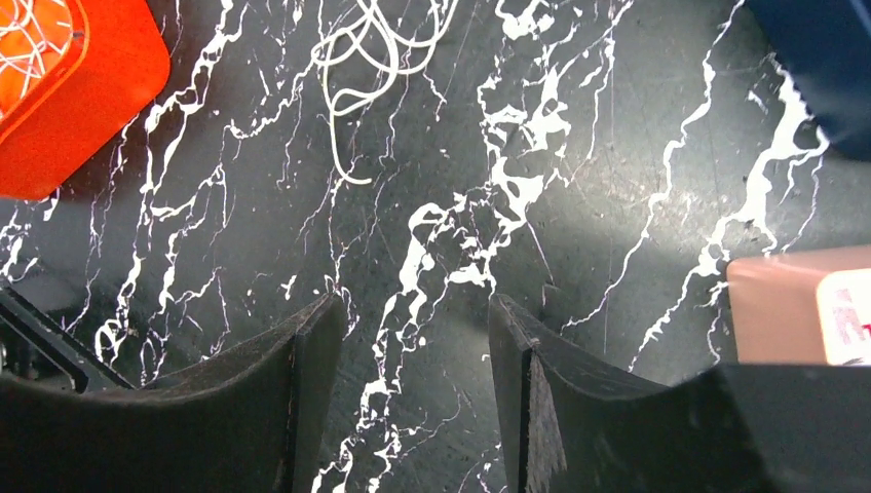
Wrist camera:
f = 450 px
left or right from the gripper to the orange tray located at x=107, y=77: left
the orange tray depth along approach from the gripper tips: 17.9 cm
